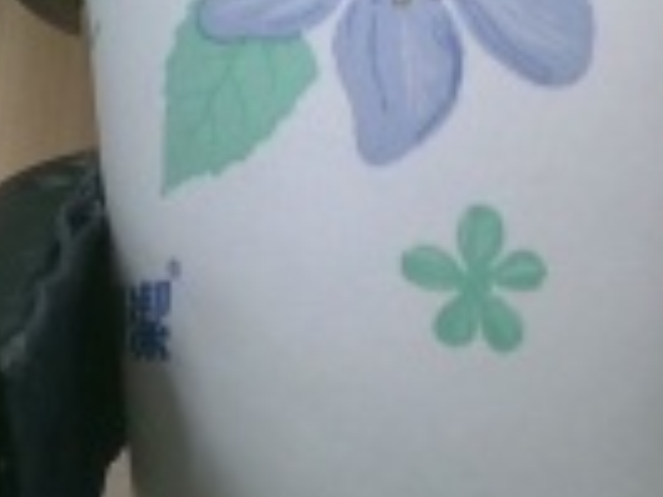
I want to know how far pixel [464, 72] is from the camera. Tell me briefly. Looking through the camera, pixel [464, 72] is about 0.071 metres away.
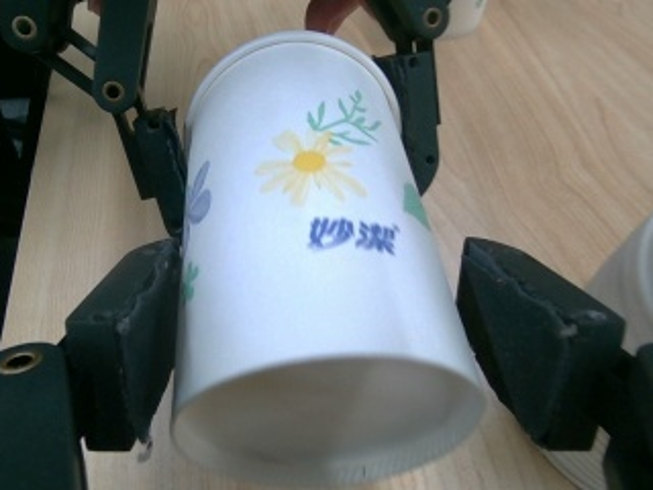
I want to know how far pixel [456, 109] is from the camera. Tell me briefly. Looking through the camera, pixel [456, 109] is about 0.277 metres away.
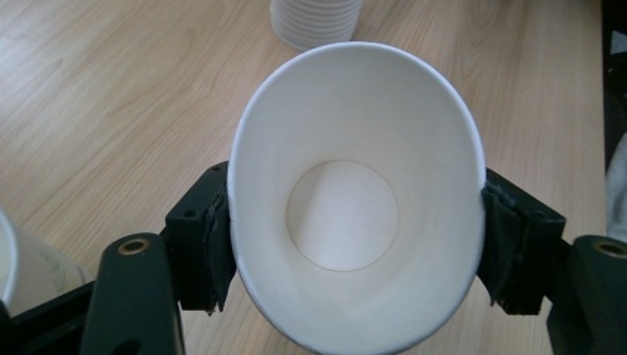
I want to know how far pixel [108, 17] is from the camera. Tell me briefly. Looking through the camera, pixel [108, 17] is about 0.252 metres away.
